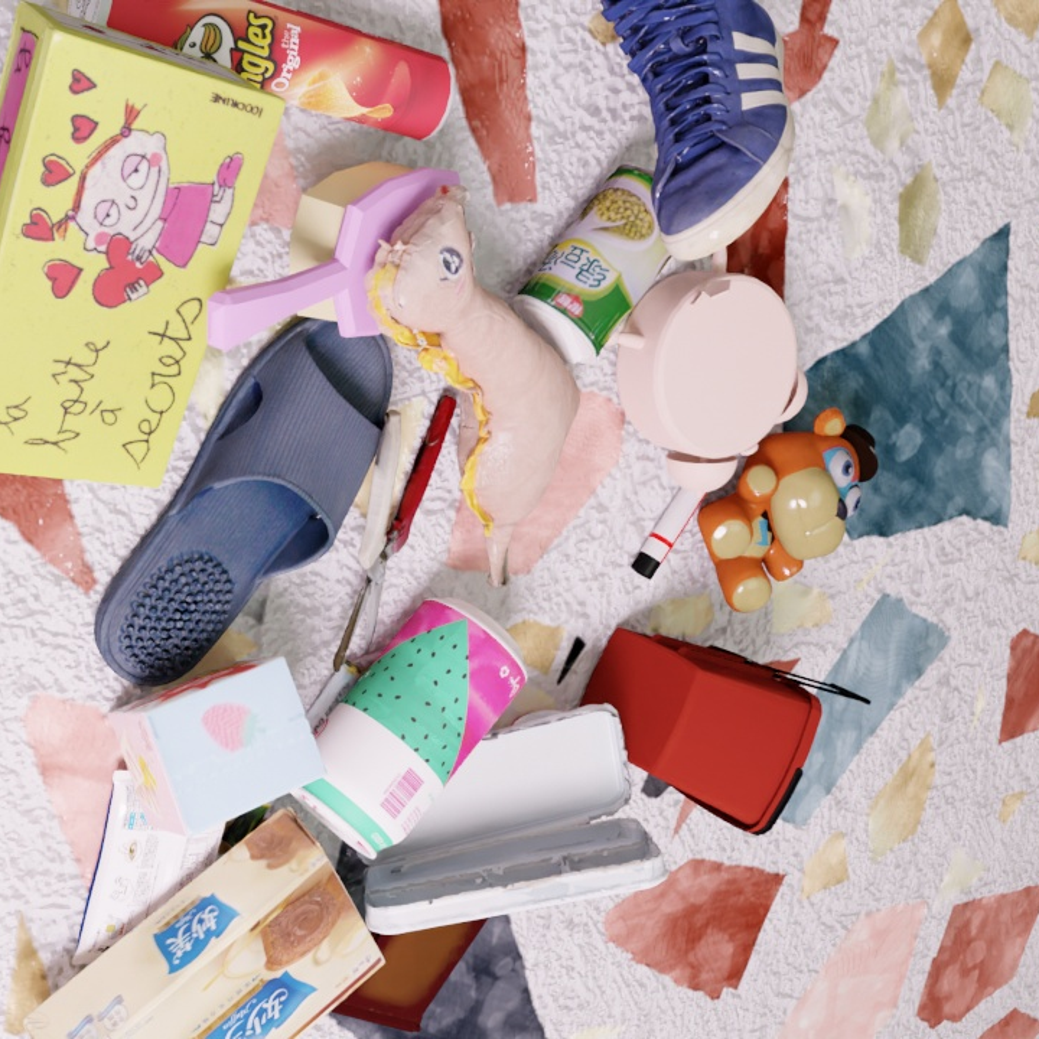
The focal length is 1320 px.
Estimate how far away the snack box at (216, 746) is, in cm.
79.7
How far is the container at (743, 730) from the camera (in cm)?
101.7
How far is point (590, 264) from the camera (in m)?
0.844
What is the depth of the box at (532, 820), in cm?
90.6
